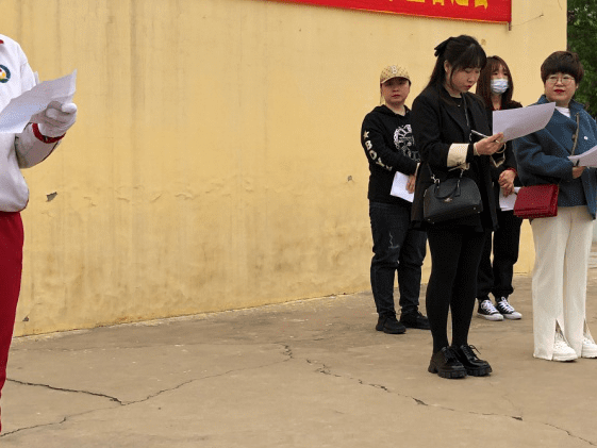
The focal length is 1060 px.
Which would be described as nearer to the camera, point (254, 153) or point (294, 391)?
point (294, 391)

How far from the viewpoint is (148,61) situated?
291 inches

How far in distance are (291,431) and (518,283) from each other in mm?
5323

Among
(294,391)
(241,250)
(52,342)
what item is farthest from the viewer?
(241,250)

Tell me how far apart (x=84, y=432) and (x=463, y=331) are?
2.07 meters

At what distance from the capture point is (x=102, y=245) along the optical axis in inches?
284

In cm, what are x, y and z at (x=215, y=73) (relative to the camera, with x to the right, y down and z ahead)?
(-61, -110, 779)

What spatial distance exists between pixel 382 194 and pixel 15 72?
4.26 meters

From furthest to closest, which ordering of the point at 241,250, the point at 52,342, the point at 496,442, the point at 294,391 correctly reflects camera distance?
1. the point at 241,250
2. the point at 52,342
3. the point at 294,391
4. the point at 496,442

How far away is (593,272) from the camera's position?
1041 centimetres

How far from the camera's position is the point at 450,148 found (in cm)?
531

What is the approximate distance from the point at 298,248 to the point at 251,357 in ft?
7.56

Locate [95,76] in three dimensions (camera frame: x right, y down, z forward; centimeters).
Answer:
(-134, -98, 711)

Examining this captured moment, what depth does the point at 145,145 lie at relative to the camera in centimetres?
739

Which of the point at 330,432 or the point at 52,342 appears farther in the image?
the point at 52,342

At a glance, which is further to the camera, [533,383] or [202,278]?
[202,278]

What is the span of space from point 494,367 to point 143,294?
2.72 metres

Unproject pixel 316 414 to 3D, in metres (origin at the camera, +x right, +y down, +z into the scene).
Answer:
(0.08, 0.86, 4.82)

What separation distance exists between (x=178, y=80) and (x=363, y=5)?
79.7 inches

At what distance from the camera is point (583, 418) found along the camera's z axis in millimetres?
4725

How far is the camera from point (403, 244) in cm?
718

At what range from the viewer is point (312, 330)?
7.10m

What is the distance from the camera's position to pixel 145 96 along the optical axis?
7381 millimetres
